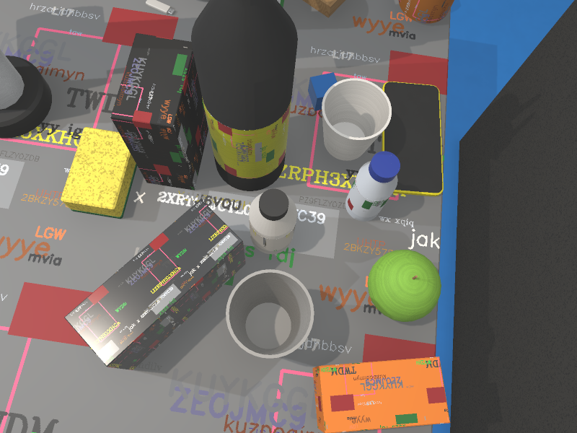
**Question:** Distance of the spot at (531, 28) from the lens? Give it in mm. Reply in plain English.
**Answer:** 1851 mm or so.

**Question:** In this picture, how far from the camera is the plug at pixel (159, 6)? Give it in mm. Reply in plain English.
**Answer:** Estimated at 692 mm.

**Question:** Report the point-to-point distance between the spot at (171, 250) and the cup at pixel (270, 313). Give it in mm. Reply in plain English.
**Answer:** About 145 mm.

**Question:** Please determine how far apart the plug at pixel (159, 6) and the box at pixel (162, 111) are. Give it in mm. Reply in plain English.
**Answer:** About 303 mm, straight-line.

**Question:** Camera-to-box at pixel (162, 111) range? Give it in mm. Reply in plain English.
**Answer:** Close to 467 mm.

